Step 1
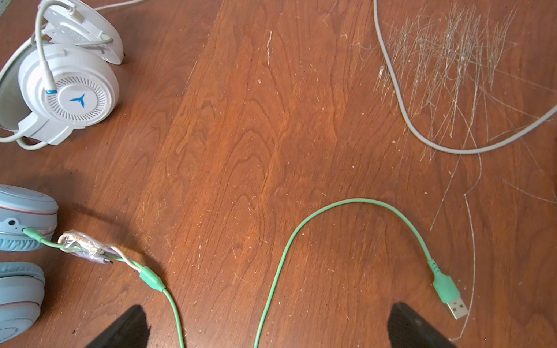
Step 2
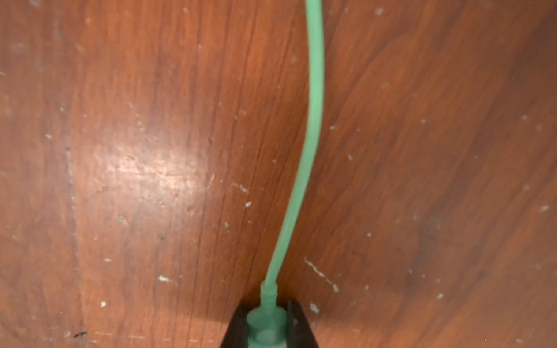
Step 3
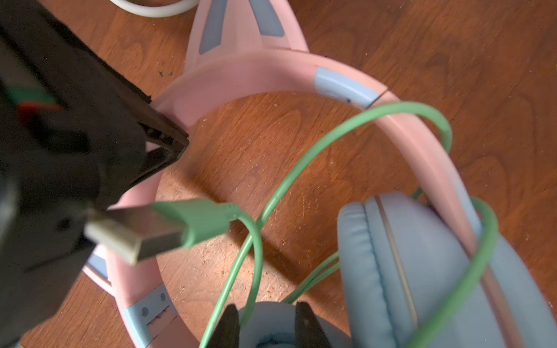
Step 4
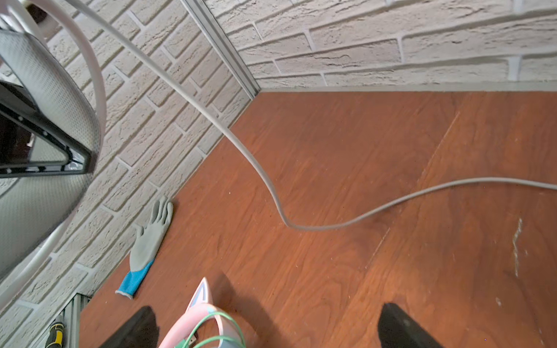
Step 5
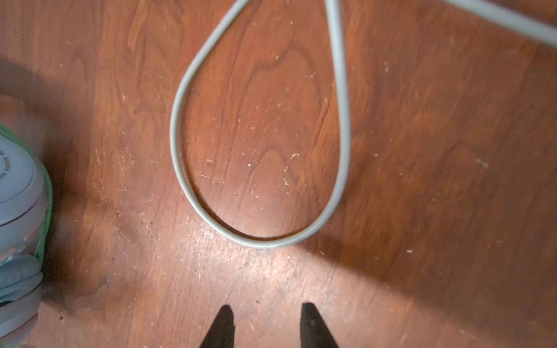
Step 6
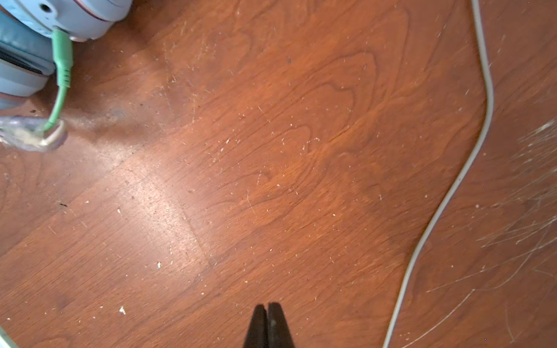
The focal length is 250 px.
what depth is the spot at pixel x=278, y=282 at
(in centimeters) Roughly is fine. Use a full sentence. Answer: The z-distance from the camera to the spot at pixel x=278, y=282 is 23 cm.
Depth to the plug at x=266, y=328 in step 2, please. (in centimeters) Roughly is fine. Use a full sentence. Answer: Measured from the camera, the plug at x=266, y=328 in step 2 is 9 cm away.
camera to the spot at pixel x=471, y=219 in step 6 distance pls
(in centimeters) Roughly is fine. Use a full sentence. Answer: The image puts the spot at pixel x=471, y=219 in step 6 at a depth of 23 cm.
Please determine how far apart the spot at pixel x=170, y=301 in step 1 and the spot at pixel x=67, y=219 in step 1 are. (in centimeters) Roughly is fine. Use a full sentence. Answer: From the spot at pixel x=170, y=301 in step 1 to the spot at pixel x=67, y=219 in step 1 it is 18 cm.
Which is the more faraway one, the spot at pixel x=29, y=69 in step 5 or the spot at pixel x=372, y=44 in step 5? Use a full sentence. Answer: Of the spot at pixel x=29, y=69 in step 5 and the spot at pixel x=372, y=44 in step 5, the one farther from the camera is the spot at pixel x=29, y=69 in step 5.
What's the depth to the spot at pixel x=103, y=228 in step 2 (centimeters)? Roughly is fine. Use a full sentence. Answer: The spot at pixel x=103, y=228 in step 2 is at a depth of 8 cm.
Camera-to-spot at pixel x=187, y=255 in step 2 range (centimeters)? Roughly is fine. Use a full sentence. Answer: The camera's distance to the spot at pixel x=187, y=255 in step 2 comes out to 8 cm.
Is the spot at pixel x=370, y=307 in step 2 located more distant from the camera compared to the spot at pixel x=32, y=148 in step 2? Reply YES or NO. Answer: YES
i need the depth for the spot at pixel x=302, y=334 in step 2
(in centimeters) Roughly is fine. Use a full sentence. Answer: By my estimate, the spot at pixel x=302, y=334 in step 2 is 8 cm from the camera.
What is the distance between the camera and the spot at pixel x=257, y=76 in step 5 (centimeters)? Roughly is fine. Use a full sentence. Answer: The estimated depth of the spot at pixel x=257, y=76 in step 5 from the camera is 12 cm.
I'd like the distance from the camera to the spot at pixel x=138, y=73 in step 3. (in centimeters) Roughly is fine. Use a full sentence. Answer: The spot at pixel x=138, y=73 in step 3 lies at roughly 20 cm from the camera.
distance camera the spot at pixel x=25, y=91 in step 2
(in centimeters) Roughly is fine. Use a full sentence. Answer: From where the picture was taken, the spot at pixel x=25, y=91 in step 2 is about 6 cm away.
